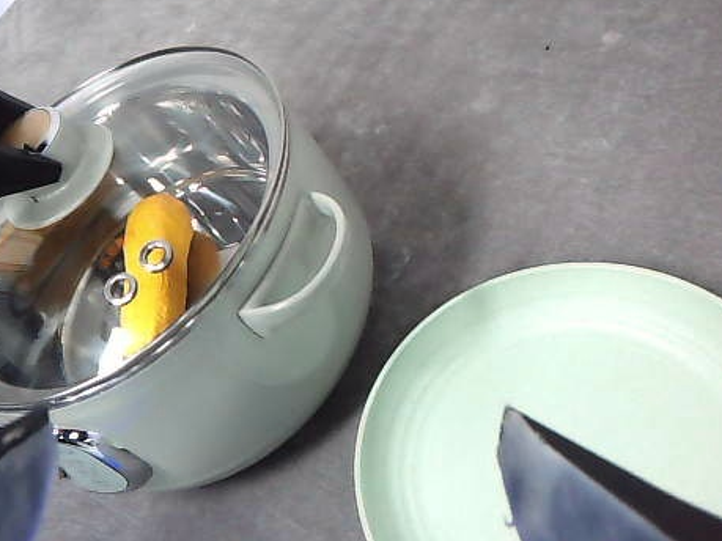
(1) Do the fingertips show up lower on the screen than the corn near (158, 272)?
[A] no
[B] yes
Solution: B
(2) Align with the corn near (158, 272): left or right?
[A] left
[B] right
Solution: A
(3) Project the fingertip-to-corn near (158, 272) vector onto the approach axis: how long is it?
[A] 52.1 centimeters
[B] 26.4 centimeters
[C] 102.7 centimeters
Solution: B
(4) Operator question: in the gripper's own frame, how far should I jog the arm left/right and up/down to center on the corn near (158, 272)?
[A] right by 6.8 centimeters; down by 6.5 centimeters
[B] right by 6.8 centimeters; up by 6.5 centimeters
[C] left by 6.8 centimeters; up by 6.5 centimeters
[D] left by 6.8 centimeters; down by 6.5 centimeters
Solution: D
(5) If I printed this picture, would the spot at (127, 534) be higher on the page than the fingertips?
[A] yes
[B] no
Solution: B
